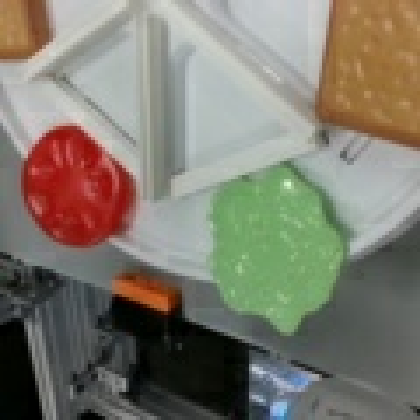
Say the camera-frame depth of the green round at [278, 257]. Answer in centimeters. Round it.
About 23 centimeters from the camera.
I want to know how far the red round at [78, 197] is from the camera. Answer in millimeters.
Roughly 284 millimeters.
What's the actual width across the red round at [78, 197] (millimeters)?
Somewhere near 62 millimeters.
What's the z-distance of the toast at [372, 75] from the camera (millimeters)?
Depth: 176 millimeters.
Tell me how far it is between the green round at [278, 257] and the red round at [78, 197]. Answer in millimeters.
It comes to 118 millimeters.
